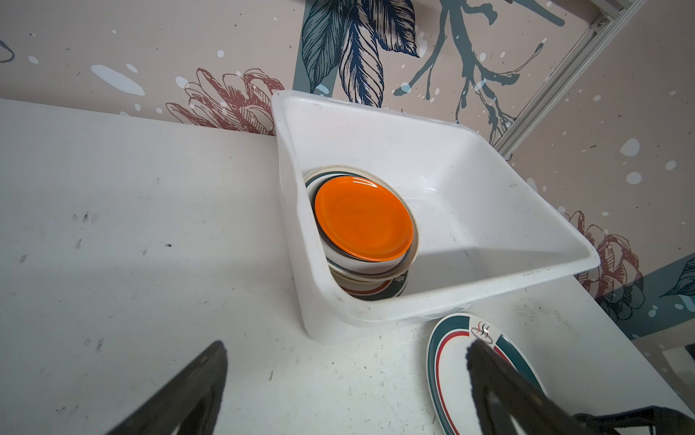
Give the depth of the teal-rimmed plate at pixel <462, 328> relative to the camera. Use inches. A rough figure will do.

14in.

Give the depth of the orange plate at pixel <363, 218> relative to the camera. Use inches. A rough figure will do.

14in.

Is it a move to the right to line the TCP up with the orange plate at pixel <363, 218>?

Yes.

Tell me the sideways distance I'd have to cover to line up with the teal-rimmed plate at pixel <462, 328>. Use inches. A rough figure will do.

7in right.

